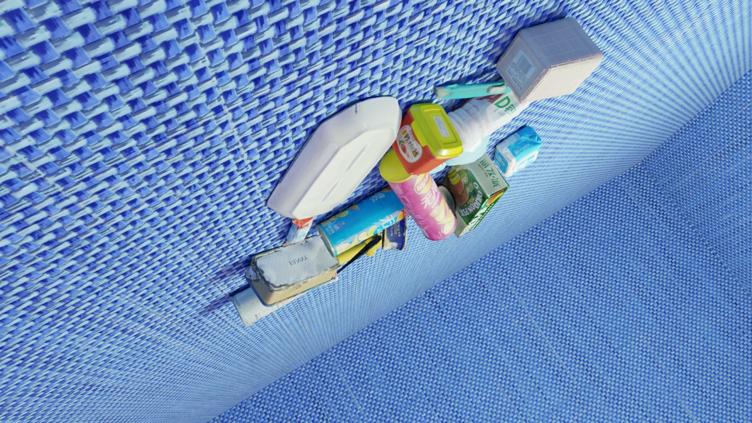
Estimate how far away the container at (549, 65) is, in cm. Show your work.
Opposite edges: (511, 91), (585, 31)
Real size parallel to the image plane ~ 14.0 cm
Size in the image = sqrt((585 - 511)**2 + (91 - 31)**2) = 95 px
Focal length ~ 540 px
Distance from the camera = focal length * real size / size in the image = 540 * 14.0 / 95 = 79.6 cm
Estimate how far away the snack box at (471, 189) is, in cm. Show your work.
Opposite edges: (455, 214), (508, 183)
Real size parallel to the image plane ~ 13.6 cm
Size in the image = sqrt((508 - 455)**2 + (214 - 183)**2) = 61 px
Distance from the camera = focal length * real size / size in the image = 540 * 13.6 / 61 = 120.4 cm
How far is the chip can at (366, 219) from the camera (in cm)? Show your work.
Opposite edges: (324, 242), (401, 202)
Real size parallel to the image plane ~ 16.4 cm
Size in the image = sqrt((401 - 324)**2 + (242 - 202)**2) = 87 px
Distance from the camera = focal length * real size / size in the image = 540 * 16.4 / 87 = 101.8 cm
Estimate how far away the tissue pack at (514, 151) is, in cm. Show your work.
Opposite edges: (496, 165), (539, 136)
Real size parallel to the image plane ~ 12.1 cm
Size in the image = sqrt((539 - 496)**2 + (165 - 136)**2) = 52 px
Distance from the camera = focal length * real size / size in the image = 540 * 12.1 / 52 = 125.7 cm
